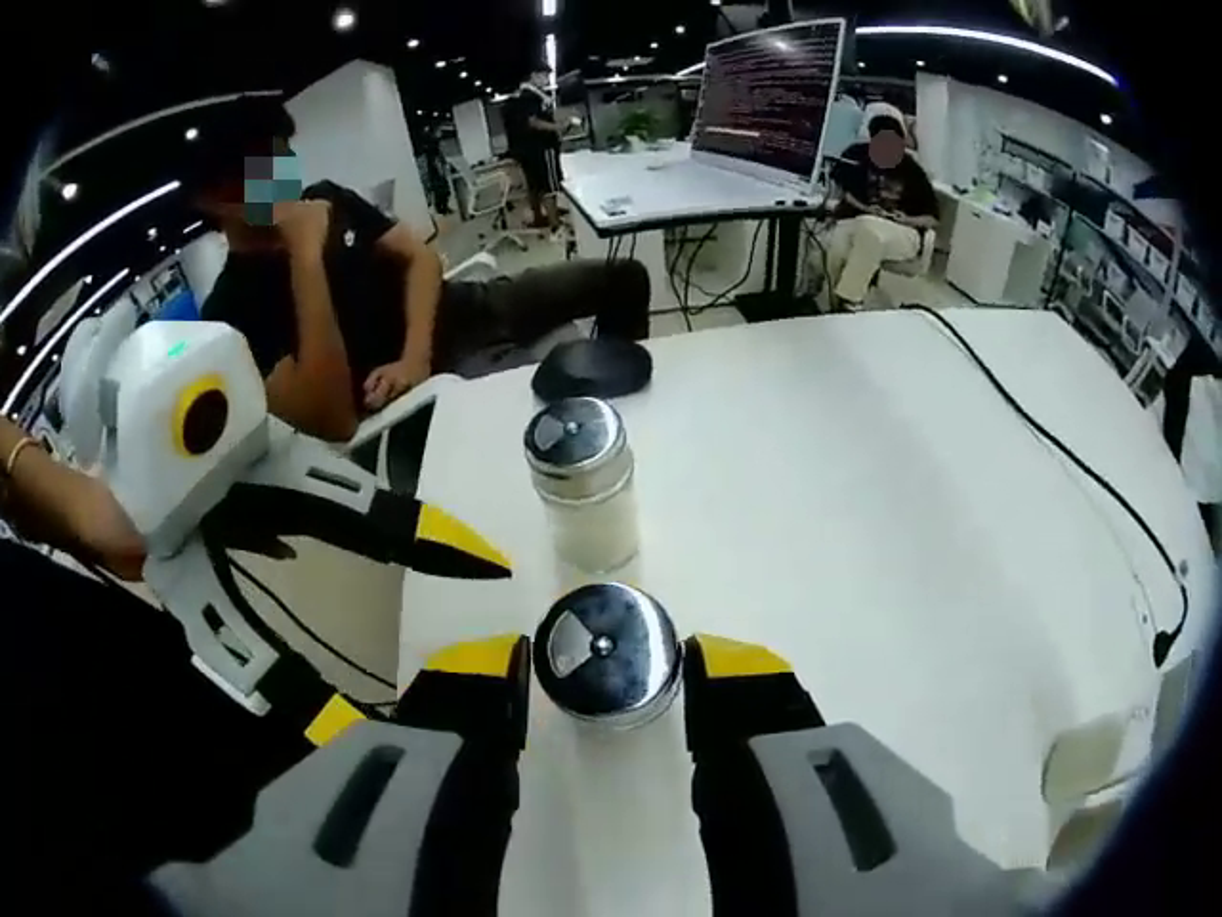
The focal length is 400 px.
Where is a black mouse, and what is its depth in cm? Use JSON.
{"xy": [604, 367], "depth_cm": 31.7}
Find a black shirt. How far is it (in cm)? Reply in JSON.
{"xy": [902, 190], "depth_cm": 119.3}
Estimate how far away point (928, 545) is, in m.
0.19
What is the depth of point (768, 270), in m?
1.55
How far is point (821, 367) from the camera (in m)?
0.32
